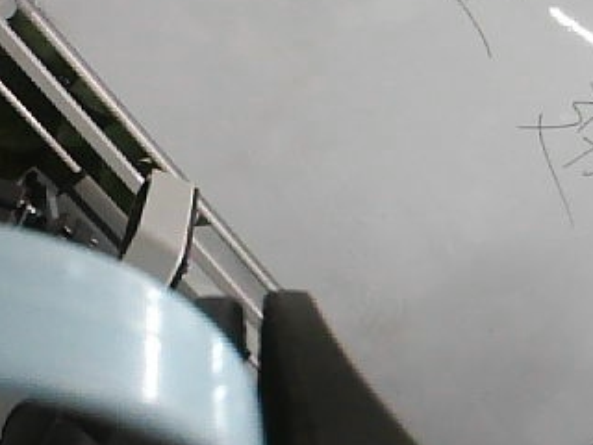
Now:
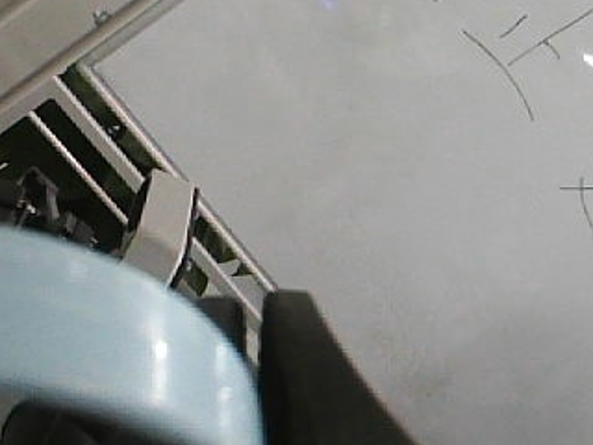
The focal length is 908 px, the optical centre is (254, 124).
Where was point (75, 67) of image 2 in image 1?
[21, 9]
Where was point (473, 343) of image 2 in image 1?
[431, 286]
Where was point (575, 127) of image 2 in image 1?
[534, 63]
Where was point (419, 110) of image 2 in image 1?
[375, 46]
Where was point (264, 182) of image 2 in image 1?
[215, 123]
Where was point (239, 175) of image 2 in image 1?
[190, 115]
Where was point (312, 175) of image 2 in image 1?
[265, 115]
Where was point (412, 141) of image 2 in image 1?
[367, 79]
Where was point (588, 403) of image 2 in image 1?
[546, 344]
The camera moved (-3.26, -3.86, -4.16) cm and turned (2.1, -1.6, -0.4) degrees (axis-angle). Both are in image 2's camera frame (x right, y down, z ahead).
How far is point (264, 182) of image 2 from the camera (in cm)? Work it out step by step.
Match in image 1: (215, 123)
Lens distortion: small
With the camera's turn undone = (215, 123) rotated by (-2.1, 1.6, 0.4) degrees = (240, 156)
Shift in y = 156 − 182 = -26 px
Pixels from centre = 156 − 124 = 32 px
Depth = (focal length × move down − pixels from centre × move ahead) ÷ shift = (908 × (-3.86) − 32 × (-4.16)) ÷ (-26) = (-3504.88 − (-133.12)) ÷ (-26) = -3371.76 ÷ (-26) = 129.7 cm
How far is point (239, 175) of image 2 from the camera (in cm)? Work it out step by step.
Match in image 1: (190, 115)
Lens distortion: small
With the camera's turn undone = (190, 115) rotated by (-2.1, 1.6, 0.4) degrees = (215, 148)
Shift in y = 148 − 175 = -27 px
Pixels from centre = 148 − 124 = 24 px
Depth = (focal length × move down − pixels from centre × move ahead) ÷ shift = (908 × (-3.86) − 24 × (-4.16)) ÷ (-27) = (-3504.88 − (-99.84)) ÷ (-27) = -3405.04 ÷ (-27) = 126.1 cm
